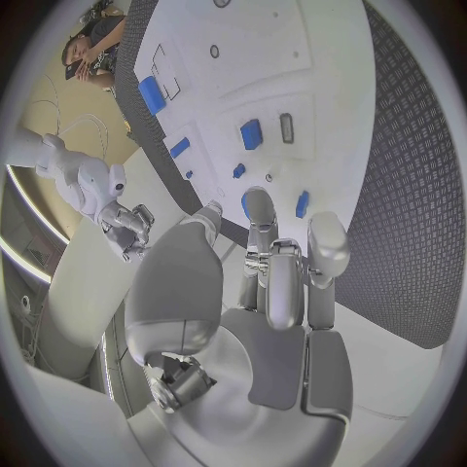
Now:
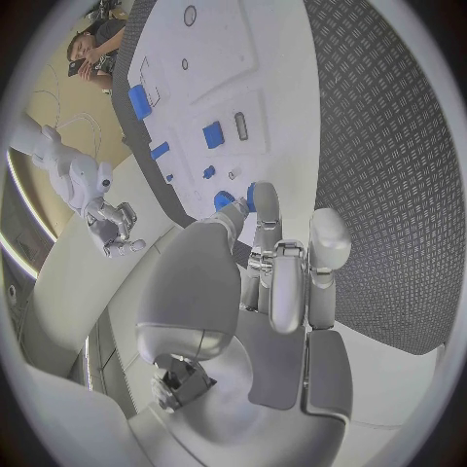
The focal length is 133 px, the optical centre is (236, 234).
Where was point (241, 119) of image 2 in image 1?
[288, 120]
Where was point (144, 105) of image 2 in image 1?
[157, 98]
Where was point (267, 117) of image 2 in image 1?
[317, 122]
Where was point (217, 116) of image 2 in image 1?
[256, 114]
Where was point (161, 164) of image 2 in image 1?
[177, 160]
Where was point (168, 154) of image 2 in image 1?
[188, 150]
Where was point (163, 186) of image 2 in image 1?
[179, 181]
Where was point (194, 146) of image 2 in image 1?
[221, 143]
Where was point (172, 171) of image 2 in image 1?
[192, 168]
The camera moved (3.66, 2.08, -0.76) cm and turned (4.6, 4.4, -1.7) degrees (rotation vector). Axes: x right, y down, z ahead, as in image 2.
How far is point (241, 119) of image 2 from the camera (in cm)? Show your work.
Match in image 1: (288, 120)
Lens distortion: too large to triangulate
Depth ≈ 11.7 cm
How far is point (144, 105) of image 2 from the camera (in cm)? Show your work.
Match in image 1: (157, 98)
Lens distortion: too large to triangulate
Depth ≈ 18.1 cm
